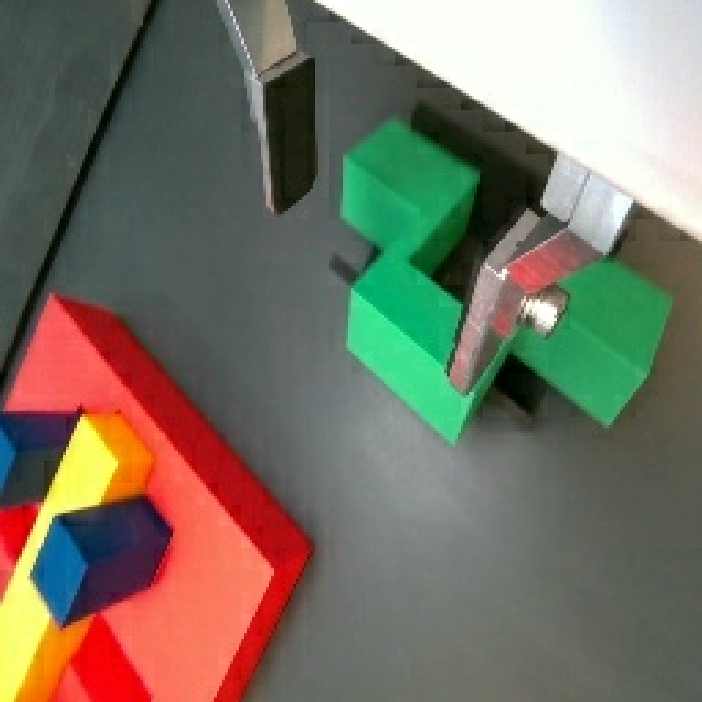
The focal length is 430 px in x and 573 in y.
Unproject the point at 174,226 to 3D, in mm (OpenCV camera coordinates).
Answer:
(-136, -77, 345)

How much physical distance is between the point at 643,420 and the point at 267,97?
21.7cm

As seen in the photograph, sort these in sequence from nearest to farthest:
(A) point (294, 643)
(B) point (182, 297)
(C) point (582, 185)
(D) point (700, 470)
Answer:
1. (C) point (582, 185)
2. (D) point (700, 470)
3. (A) point (294, 643)
4. (B) point (182, 297)

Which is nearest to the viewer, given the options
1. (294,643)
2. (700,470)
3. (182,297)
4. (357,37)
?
(700,470)

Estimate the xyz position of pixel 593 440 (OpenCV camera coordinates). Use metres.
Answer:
(0.134, 0.035, 0.228)

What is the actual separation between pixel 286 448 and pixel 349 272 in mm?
109

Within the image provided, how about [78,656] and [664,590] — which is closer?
[664,590]

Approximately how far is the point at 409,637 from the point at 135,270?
0.972 feet

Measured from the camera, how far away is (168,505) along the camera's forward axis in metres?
0.259

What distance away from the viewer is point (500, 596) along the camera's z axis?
0.238 metres

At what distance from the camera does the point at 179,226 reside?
34.3 cm

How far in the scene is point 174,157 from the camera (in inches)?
13.83

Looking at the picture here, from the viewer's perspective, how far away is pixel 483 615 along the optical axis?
9.45 inches

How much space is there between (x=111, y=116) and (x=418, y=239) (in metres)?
0.327

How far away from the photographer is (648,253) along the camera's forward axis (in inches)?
8.90

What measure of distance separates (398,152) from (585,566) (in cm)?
19.4

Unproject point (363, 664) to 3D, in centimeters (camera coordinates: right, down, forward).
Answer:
(1.3, 14.3, 26.2)

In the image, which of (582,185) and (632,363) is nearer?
(582,185)

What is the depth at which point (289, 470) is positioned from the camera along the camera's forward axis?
291mm

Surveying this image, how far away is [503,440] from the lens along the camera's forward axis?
244 millimetres

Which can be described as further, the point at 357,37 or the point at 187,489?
the point at 357,37

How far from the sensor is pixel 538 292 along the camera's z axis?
0.116 metres
